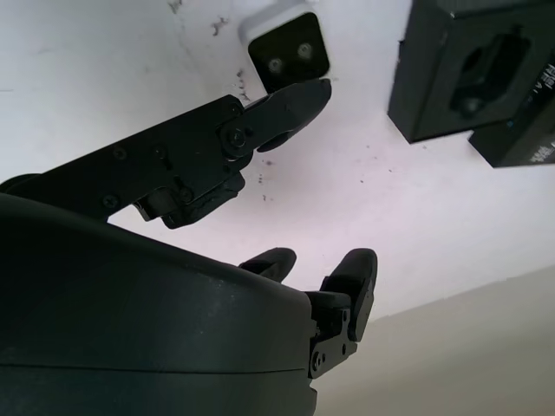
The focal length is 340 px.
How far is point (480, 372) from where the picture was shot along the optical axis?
66.7 centimetres

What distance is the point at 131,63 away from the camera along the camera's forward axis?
182 millimetres

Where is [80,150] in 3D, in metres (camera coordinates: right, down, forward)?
(-0.129, -0.037, 0.213)

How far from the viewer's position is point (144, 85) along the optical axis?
192 mm

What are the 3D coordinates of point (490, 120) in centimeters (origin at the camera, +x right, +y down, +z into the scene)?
(14.5, -6.3, 23.9)

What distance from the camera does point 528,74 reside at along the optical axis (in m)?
0.22

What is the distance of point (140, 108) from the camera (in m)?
0.20

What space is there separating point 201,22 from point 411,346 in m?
0.68

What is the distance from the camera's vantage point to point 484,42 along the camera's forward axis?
0.604 feet

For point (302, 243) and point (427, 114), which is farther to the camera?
point (302, 243)

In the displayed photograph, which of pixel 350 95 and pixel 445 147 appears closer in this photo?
pixel 350 95

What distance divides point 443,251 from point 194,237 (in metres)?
0.36

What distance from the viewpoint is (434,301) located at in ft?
2.22

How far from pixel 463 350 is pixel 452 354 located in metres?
0.03

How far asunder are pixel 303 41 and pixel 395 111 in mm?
99

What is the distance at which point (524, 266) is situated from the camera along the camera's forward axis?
657mm

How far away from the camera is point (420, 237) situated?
1.432 ft

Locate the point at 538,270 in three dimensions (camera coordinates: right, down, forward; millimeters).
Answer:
(534, 130, 709)

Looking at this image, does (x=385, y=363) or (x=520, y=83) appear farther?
(x=385, y=363)

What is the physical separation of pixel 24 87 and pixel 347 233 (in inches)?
11.86

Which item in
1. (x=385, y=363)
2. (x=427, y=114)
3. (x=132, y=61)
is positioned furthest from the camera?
(x=385, y=363)

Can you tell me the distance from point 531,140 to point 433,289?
0.41 metres

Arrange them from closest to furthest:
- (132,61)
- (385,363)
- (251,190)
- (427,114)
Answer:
(132,61) → (427,114) → (251,190) → (385,363)
